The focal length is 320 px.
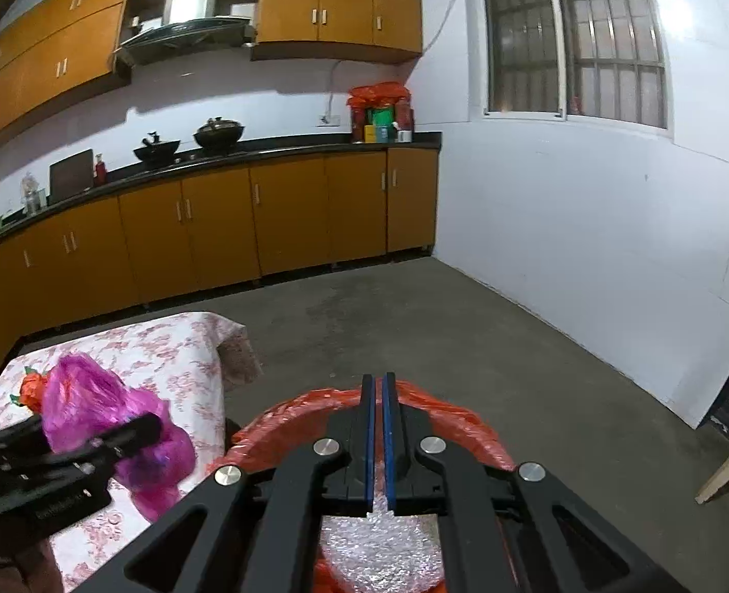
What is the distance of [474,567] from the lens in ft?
0.13

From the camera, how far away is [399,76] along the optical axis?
6.594 feet

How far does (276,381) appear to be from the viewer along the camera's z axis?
1098mm

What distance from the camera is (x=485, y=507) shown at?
5.3 cm

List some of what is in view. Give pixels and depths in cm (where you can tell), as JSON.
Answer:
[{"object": "dark countertop", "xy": [276, 149]}, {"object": "barred window", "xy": [575, 47]}, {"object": "wok", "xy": [156, 150], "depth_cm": 136.5}, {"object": "lidded pot", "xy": [219, 132], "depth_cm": 144.7}, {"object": "extractor hood", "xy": [184, 31]}]

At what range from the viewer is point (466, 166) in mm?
1666

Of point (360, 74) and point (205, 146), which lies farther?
point (360, 74)

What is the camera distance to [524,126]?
121.5 cm

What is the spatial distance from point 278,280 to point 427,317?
0.93m

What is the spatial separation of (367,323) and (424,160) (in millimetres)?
1116

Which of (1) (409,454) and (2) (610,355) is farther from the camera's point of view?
(2) (610,355)

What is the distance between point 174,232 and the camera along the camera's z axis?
56.85 inches

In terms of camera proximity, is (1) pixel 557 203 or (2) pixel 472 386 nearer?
(2) pixel 472 386

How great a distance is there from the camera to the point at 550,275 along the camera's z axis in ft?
4.26

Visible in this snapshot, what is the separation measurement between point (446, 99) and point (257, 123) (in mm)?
1247

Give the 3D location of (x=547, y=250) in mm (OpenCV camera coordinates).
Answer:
(845, -217, 1290)

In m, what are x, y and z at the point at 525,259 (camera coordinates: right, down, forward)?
(0.797, -0.190, 1.431)

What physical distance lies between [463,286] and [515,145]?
83.7 centimetres
